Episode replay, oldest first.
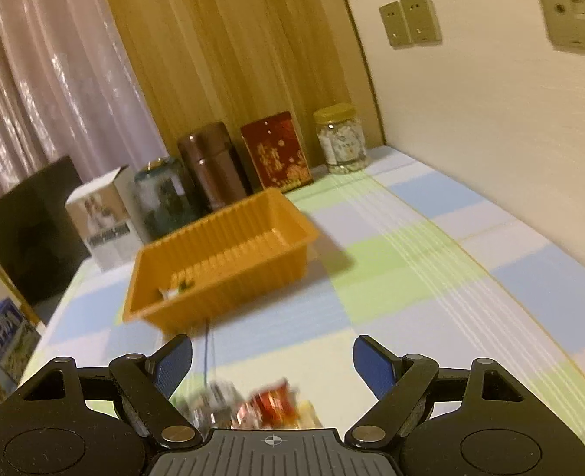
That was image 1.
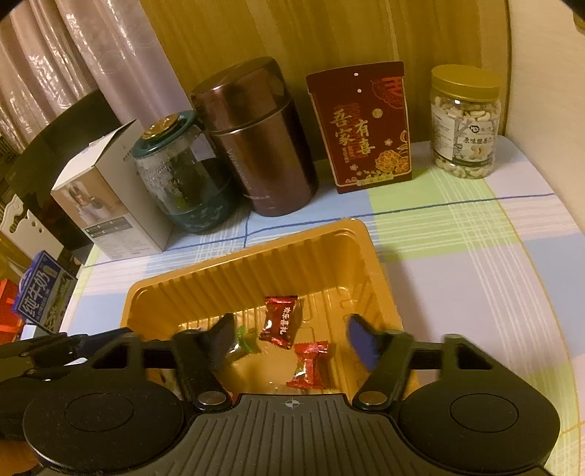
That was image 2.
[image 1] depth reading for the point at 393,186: 591 mm
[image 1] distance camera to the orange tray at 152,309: 365 mm
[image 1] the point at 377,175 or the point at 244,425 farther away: The point at 377,175
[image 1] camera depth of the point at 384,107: 723 mm
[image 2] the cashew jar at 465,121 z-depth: 257 mm
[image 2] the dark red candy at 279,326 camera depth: 262 mm
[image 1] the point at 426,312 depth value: 325 mm
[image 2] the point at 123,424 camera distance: 41 mm
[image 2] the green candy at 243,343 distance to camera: 269 mm
